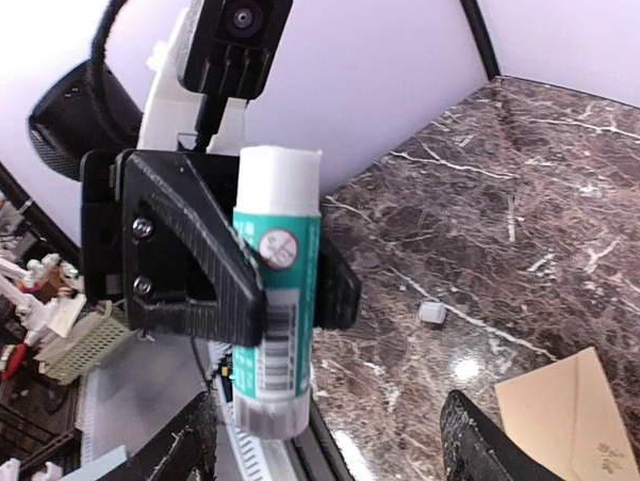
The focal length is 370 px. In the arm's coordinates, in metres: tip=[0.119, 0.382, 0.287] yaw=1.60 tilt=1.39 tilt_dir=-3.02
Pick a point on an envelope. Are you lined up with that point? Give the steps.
Envelope: pixel (561, 416)
Going straight down, the gripper lands at: (328, 411)
Error right in the picture: about 0.101 m
Error up in the picture: about 0.057 m
Picture right, in the arm's axes = (cos(yaw), sin(yaw)) = (cos(1.60), sin(1.60)) = (-0.029, 1.000)
Picture up, in the arm's axes = (-sin(yaw), cos(yaw)) = (-1.000, -0.029)
Move = error right * picture right + error up * picture up = 0.101 * (-0.029, 1.000) + 0.057 * (-1.000, -0.029) = (-0.060, 0.099) m
Goal = tip + move = (0.119, 0.382) + (-0.060, 0.099) = (0.059, 0.481) m
Distance to move = sqrt((-0.060)^2 + 0.099^2) = 0.116 m
Lined up (within 0.02 m)? 0.116 >= 0.02, so no
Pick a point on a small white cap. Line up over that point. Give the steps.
Small white cap: pixel (277, 176)
Going straight down, the gripper lands at: (328, 411)
Error right in the picture: about 0.014 m, ignoring height (the point only appears left of the landing spot because of the viewpoint)
Error up in the picture: about 0.033 m
Picture right, in the arm's axes = (cos(yaw), sin(yaw)) = (cos(1.60), sin(1.60)) = (-0.029, 1.000)
Picture up, in the arm's axes = (-sin(yaw), cos(yaw)) = (-1.000, -0.029)
Move = error right * picture right + error up * picture up = 0.014 * (-0.029, 1.000) + 0.033 * (-1.000, -0.029) = (-0.033, 0.013) m
Goal = tip + move = (0.119, 0.382) + (-0.033, 0.013) = (0.086, 0.395) m
Distance to move = sqrt((-0.033)^2 + 0.013^2) = 0.035 m
Lined up already (within 0.02 m)? 0.035 >= 0.02, so no
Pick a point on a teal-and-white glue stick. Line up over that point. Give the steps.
Teal-and-white glue stick: pixel (277, 217)
Going straight down, the gripper lands at: (328, 411)
Error right in the picture: about 0.011 m, ignoring height (the point only appears left of the landing spot because of the viewpoint)
Error up in the picture: about 0.028 m
Picture right, in the arm's axes = (cos(yaw), sin(yaw)) = (cos(1.60), sin(1.60)) = (-0.029, 1.000)
Picture up, in the arm's axes = (-sin(yaw), cos(yaw)) = (-1.000, -0.029)
Move = error right * picture right + error up * picture up = 0.011 * (-0.029, 1.000) + 0.028 * (-1.000, -0.029) = (-0.028, 0.010) m
Goal = tip + move = (0.119, 0.382) + (-0.028, 0.010) = (0.091, 0.392) m
Distance to move = sqrt((-0.028)^2 + 0.010^2) = 0.030 m
Lined up already (within 0.02 m)? 0.030 >= 0.02, so no
